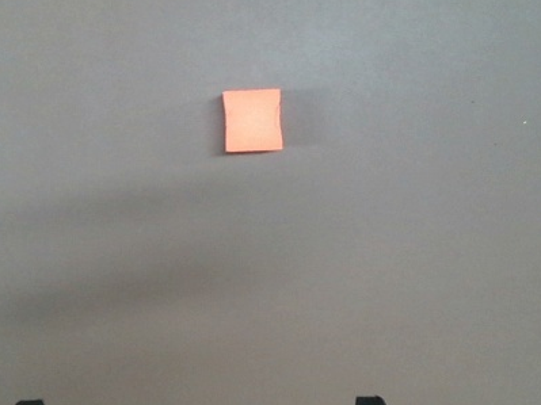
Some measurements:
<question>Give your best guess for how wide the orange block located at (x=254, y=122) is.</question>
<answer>The orange block located at (x=254, y=122): about 5.9 centimeters.</answer>
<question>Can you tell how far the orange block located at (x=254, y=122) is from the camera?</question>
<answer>About 54.8 centimeters from the camera.</answer>
